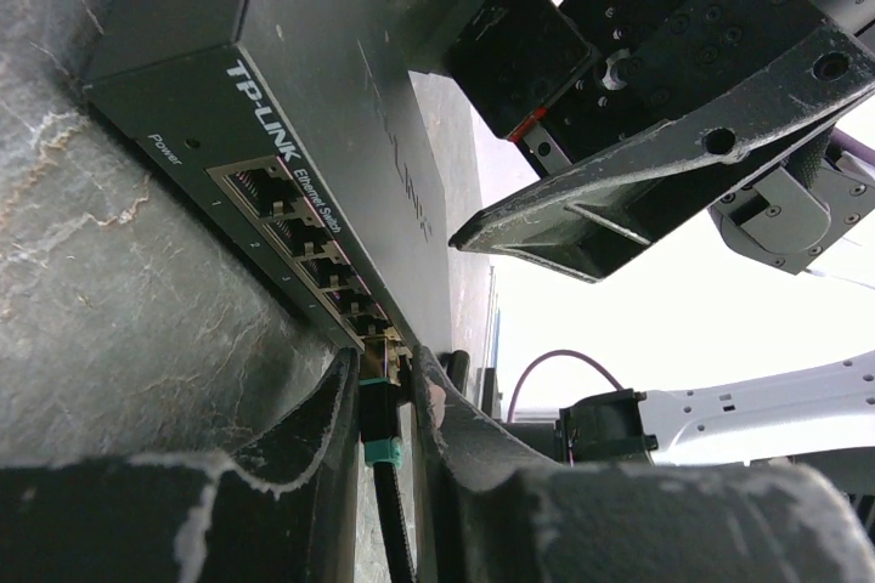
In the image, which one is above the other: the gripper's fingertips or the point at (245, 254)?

The point at (245, 254).

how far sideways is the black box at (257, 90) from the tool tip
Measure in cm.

1.8 cm to the left.

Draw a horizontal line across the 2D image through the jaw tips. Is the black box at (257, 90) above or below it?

Above.

